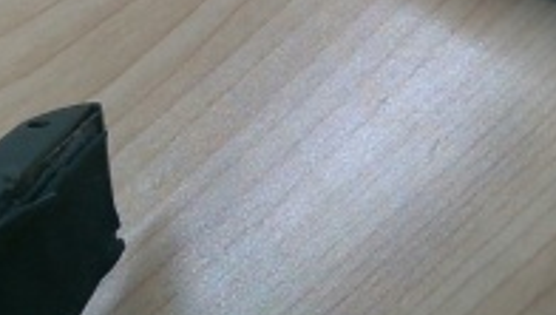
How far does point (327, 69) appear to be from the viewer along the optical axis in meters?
0.134

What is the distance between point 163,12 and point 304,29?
0.107 ft

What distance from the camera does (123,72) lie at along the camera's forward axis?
0.136m

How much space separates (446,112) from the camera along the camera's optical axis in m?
0.128

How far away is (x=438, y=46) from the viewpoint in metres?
0.134

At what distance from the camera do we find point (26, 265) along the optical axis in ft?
0.248

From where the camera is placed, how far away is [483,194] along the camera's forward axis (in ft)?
0.396

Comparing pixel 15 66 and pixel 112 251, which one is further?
pixel 15 66

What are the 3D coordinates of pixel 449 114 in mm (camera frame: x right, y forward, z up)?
(36, 128, 9)

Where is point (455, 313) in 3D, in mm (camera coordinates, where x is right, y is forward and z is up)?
(33, 112, -29)

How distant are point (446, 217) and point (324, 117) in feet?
0.106

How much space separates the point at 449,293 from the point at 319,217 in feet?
0.094

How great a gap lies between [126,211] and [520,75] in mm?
88

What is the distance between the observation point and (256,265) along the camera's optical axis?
4.63 inches

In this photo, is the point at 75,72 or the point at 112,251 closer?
the point at 112,251

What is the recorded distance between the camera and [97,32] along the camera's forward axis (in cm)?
14.0

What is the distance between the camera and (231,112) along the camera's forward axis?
131 millimetres

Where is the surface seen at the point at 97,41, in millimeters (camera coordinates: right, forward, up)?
(-40, 139, 26)

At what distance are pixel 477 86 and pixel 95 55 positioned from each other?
84 mm

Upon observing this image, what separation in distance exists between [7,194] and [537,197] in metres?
0.095
